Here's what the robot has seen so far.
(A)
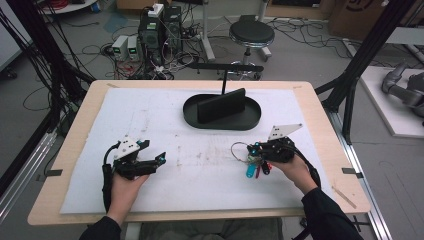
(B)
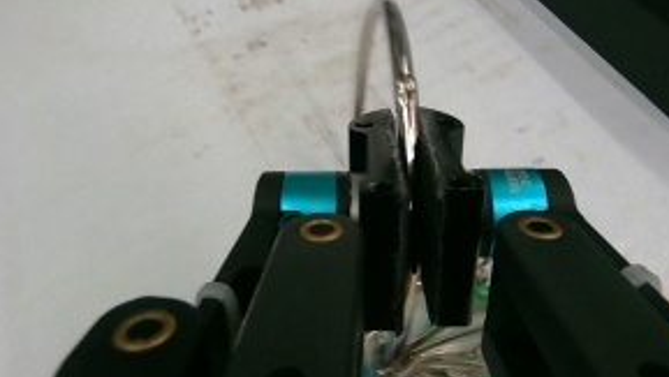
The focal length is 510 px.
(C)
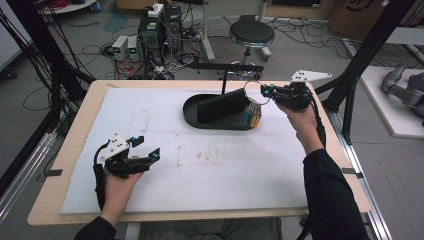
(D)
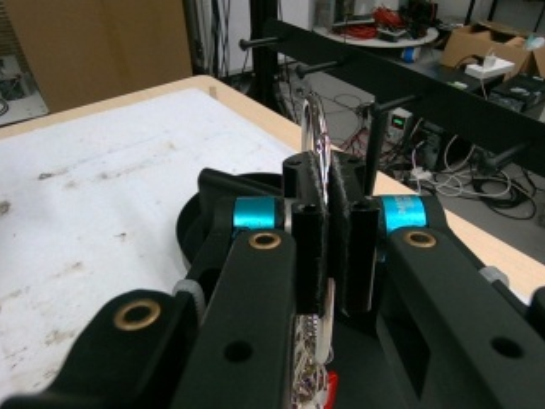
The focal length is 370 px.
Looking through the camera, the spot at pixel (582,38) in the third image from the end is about 20.2 centimetres away.
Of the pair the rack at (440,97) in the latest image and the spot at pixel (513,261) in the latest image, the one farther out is the spot at pixel (513,261) in the latest image.
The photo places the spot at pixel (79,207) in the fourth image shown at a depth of 43.0 centimetres.
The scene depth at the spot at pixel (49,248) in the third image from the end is 17.4 centimetres.
